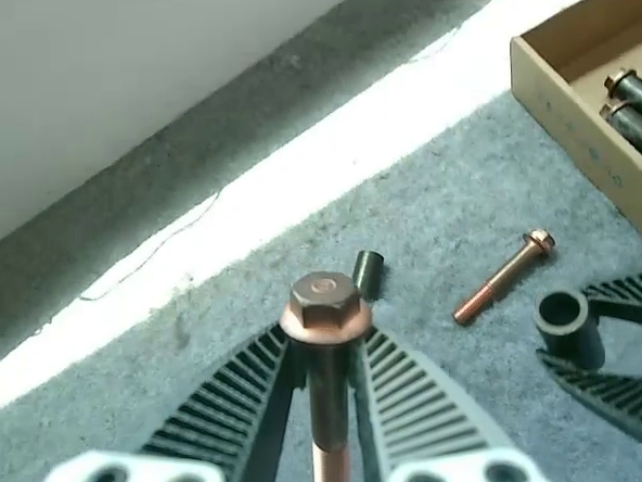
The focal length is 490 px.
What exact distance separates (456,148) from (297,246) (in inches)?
5.39

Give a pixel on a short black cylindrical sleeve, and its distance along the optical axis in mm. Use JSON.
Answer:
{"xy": [563, 317], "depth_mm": 167}

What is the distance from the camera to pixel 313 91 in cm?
43.5

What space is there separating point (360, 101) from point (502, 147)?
127 mm

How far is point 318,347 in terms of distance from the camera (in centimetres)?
11.1

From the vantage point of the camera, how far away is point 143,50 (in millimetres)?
435

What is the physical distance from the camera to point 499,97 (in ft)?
1.194

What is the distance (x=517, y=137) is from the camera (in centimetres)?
34.3

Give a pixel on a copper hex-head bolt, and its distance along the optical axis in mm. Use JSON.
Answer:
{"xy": [325, 305], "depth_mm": 110}

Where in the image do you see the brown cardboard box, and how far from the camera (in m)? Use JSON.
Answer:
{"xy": [577, 121], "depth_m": 0.289}

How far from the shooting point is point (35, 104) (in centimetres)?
42.6

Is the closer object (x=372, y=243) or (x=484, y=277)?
(x=484, y=277)

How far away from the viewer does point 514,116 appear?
351 millimetres

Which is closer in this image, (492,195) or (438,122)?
(492,195)

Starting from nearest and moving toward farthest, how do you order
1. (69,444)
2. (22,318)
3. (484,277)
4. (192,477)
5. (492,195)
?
1. (192,477)
2. (484,277)
3. (492,195)
4. (69,444)
5. (22,318)

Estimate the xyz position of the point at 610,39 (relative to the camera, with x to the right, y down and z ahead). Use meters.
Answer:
(0.208, -0.144, 0.350)

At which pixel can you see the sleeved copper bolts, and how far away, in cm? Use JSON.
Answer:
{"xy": [633, 92], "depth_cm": 30.8}

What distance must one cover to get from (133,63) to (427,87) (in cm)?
25.8

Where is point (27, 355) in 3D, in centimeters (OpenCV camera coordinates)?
(-24.3, 9.5, 40.9)

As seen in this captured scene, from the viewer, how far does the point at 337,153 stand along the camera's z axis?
394 millimetres

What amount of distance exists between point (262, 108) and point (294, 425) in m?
0.280
